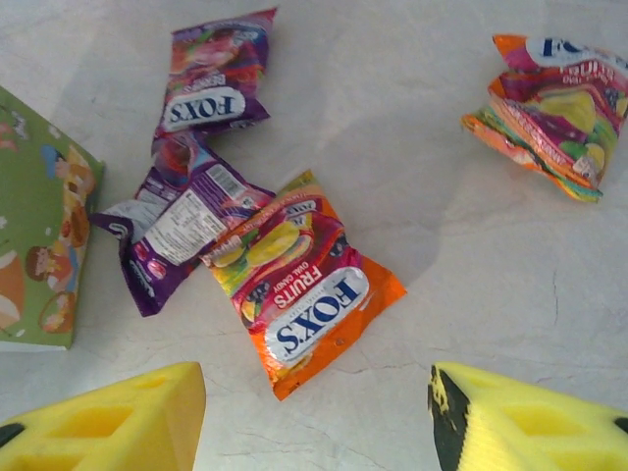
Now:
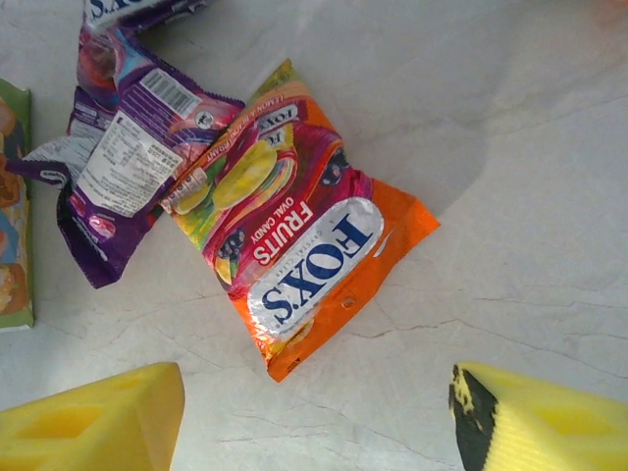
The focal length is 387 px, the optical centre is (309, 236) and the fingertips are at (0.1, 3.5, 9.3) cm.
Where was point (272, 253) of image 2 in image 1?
[289, 300]
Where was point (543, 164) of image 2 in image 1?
[475, 259]
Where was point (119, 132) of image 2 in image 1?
[186, 204]
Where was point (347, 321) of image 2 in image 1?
[336, 357]
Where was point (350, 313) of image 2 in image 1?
[339, 351]
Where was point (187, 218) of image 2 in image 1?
[224, 270]
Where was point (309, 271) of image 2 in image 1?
[314, 315]
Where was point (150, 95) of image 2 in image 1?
[212, 181]
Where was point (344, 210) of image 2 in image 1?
[343, 274]
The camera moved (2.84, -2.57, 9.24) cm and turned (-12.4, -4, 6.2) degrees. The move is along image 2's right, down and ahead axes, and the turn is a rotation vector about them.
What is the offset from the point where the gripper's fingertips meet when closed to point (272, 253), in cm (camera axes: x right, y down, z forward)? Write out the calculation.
Match in image 1: (289, 300)
Lens distortion: small
With the camera's turn undone = (289, 300) rotated by (12.4, 4, -6.2) degrees = (319, 216)
Parallax in x = 319 - 272 = 47 px
Pixels from centre = 319 - 309 = 10 px
Depth = (focal length * move right - pixels from centre * move ahead) / parallax = (387 * 2.84 - 10 * 9.24) / 47 = (1099.08 - 92.4) / 47 = 1006.68 / 47 = 21.4 cm
Right of the camera = (x - centre x) * depth / focal length = (272 - 309) * 21.4 / 387 = -2.0 cm
Down from the camera = (y - centre y) * depth / focal length = (253 - 236) * 21.4 / 387 = 0.9 cm
From the fingertips = (right, down, depth) - fingertips = (-2.0, 0.9, 21.4) - (0.1, 3.5, 9.3) = (-2.1, -2.6, 12.1) cm
Is that point where the fingertips would close? no
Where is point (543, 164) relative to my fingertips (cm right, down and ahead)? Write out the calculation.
Match in image 1: (475, 259)
Lens distortion: small
With the camera's turn undone = (475, 259) rotated by (12.4, 4, -6.2) degrees = (508, 154)
Parallax in x = 508 - 543 = -35 px
Pixels from centre = 508 - 309 = 199 px
Depth = (focal length * move right - pixels from centre * move ahead) / parallax = (387 * 2.84 - 199 * 9.24) / (-35) = (1099.08 - 1838.76) / (-35) = -739.68 / (-35) = 21.1 cm
Right of the camera ~ 12.9 cm
Down from the camera ~ -4.0 cm
From the fingertips = (right, down, depth) - fingertips = (12.9, -4.0, 21.1) - (0.1, 3.5, 9.3) = (12.8, -7.5, 11.8) cm
Is that point where the fingertips would close? no
